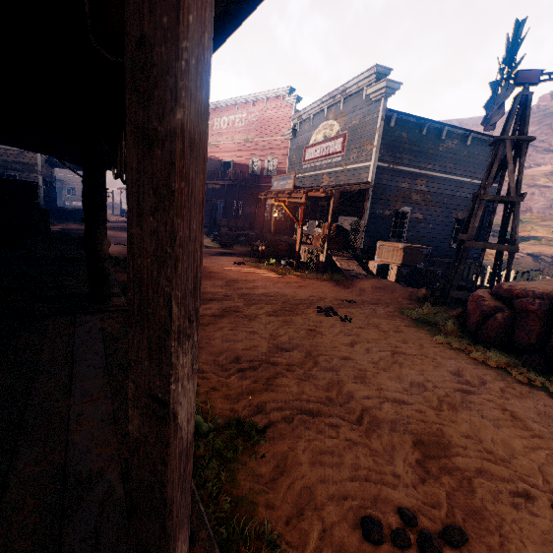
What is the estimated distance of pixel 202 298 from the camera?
875 cm

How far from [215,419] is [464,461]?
9.54 ft

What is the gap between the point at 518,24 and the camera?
9.30 metres

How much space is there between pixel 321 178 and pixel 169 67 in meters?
18.6

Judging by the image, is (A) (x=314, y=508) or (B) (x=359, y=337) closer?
(A) (x=314, y=508)

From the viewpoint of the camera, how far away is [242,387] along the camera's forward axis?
179 inches

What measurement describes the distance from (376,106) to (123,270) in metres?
12.4

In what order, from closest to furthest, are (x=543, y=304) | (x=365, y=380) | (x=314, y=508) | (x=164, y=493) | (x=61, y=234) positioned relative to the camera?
1. (x=164, y=493)
2. (x=314, y=508)
3. (x=365, y=380)
4. (x=543, y=304)
5. (x=61, y=234)

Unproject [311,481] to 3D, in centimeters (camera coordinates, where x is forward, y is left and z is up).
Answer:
(302, -34, -202)

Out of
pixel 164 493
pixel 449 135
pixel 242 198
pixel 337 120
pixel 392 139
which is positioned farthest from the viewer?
pixel 242 198

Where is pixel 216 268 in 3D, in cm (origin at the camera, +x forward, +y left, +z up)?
(1335, 254, 33)

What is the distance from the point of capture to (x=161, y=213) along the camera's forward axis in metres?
0.79

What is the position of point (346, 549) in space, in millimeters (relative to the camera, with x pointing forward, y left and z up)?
(2426, -558, -2174)

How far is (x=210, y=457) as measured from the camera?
124 inches

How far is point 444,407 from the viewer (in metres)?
4.55

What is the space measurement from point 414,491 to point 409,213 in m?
14.2

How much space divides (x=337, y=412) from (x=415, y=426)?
1012 millimetres

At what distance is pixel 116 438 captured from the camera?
6.64ft

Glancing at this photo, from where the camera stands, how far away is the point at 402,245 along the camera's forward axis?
13518mm

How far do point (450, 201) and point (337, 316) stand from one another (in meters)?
11.5

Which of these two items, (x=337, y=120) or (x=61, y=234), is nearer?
(x=61, y=234)

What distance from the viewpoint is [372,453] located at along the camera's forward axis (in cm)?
352

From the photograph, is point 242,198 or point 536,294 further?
point 242,198
